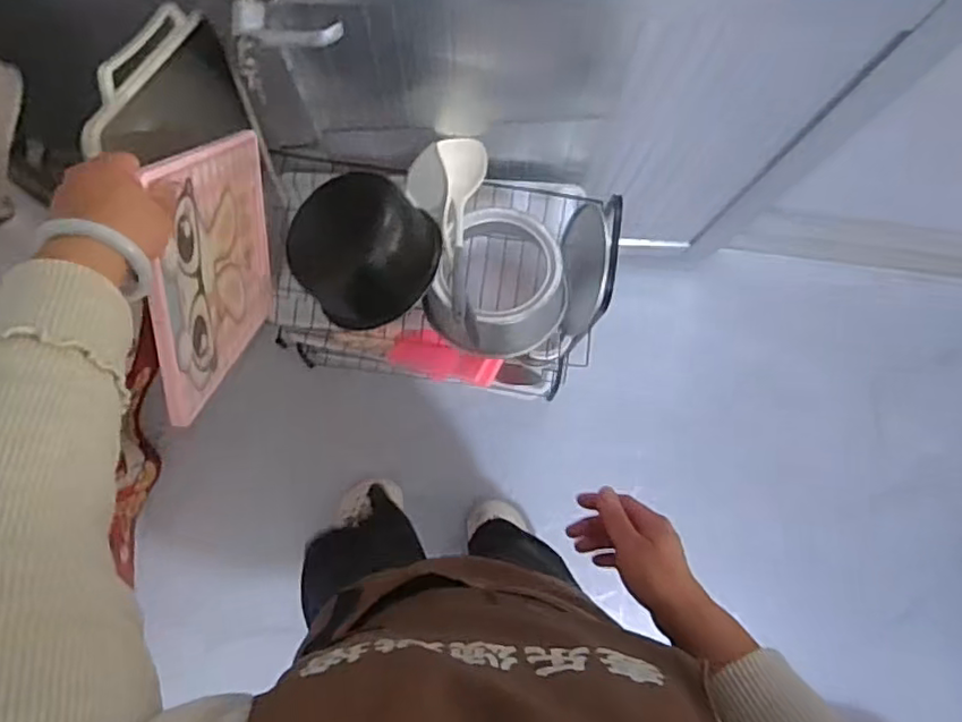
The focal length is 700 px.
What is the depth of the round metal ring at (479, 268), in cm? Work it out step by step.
Edge pixels: (494, 207), (494, 358)
Physical size ≈ 21.1 cm
Apparent size = 358 − 207 = 151 px
Depth = focal length × physical size ÷ apparent size = 700 × 21.1 ÷ 151 = 97.8 cm
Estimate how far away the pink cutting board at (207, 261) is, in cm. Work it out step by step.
Edge pixels: (166, 158), (194, 420)
Physical size ≈ 27.6 cm
Apparent size = √((194 − 166)² + (420 − 158)²) = 263 px
Depth = focal length × physical size ÷ apparent size = 700 × 27.6 ÷ 263 = 73.5 cm
